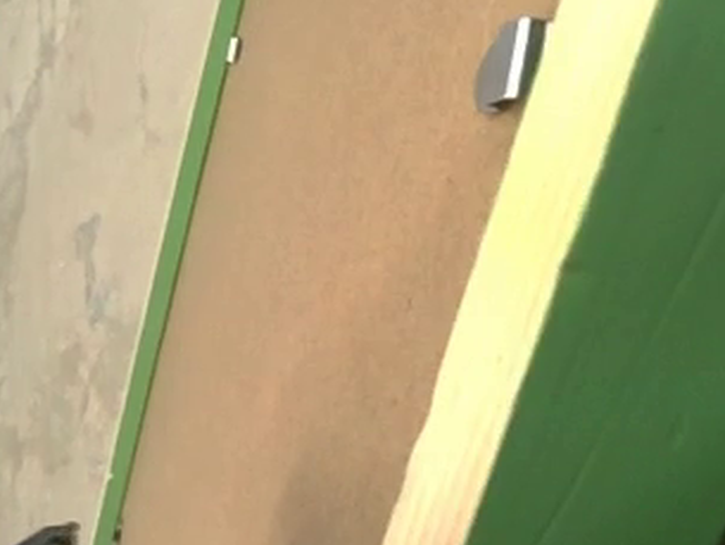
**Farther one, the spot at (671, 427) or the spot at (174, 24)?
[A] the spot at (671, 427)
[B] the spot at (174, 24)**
B

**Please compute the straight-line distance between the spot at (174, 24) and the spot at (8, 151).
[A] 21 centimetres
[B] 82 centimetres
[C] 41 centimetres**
A

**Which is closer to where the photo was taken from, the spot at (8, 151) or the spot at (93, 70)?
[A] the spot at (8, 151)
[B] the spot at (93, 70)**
B

